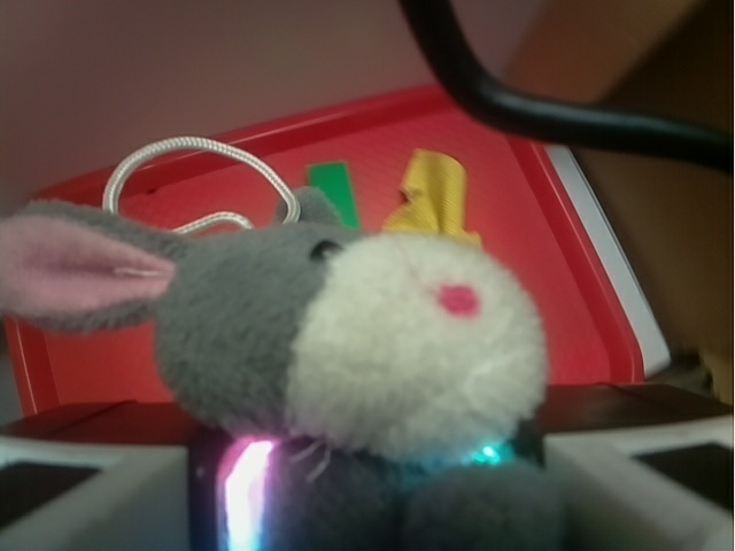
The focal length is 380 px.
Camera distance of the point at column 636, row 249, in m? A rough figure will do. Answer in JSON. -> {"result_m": 0.31}
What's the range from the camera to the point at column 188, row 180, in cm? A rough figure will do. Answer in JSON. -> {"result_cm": 28}
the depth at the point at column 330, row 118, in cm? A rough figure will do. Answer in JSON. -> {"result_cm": 29}
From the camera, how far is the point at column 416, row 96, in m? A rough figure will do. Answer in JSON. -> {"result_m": 0.30}
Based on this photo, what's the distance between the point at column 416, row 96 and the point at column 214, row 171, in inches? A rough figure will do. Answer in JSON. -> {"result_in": 7}
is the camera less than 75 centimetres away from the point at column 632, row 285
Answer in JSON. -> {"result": true}
